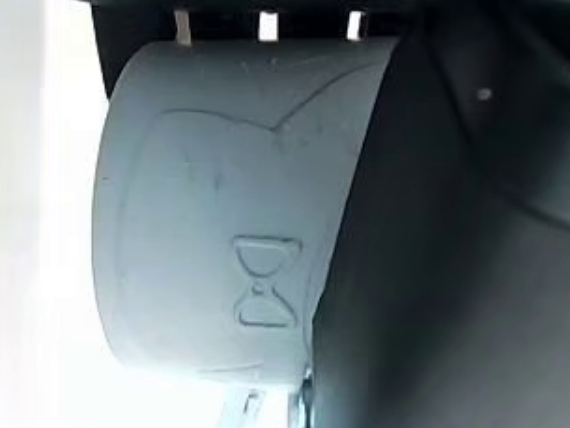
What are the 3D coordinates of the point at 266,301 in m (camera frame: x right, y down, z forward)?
(-0.003, 0.013, 0.085)

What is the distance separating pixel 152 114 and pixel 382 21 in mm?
41

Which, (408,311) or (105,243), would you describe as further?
(105,243)

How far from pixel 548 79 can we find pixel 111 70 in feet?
0.287

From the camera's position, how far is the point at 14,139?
213 millimetres

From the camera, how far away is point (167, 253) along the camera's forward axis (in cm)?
8.5

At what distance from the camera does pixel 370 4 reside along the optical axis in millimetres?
79

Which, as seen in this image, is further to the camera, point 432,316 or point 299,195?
point 299,195

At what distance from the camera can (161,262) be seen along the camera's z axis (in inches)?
3.38

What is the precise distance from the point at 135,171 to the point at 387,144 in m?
0.041

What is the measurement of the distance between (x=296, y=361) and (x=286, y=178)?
2.8cm

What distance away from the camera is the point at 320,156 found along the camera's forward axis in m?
0.082

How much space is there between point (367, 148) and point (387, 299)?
0.022 m

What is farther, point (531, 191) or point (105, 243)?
point (105, 243)

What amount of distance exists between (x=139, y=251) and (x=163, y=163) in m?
0.014

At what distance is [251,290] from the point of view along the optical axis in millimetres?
85

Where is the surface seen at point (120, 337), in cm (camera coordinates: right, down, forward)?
(-2.6, 2.0, 9.1)

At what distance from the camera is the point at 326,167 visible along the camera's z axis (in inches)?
3.22

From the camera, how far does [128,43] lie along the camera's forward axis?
10.3 centimetres

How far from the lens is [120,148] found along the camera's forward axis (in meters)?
0.087

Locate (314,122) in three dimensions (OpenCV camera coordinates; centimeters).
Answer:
(0.5, -1.4, 8.4)
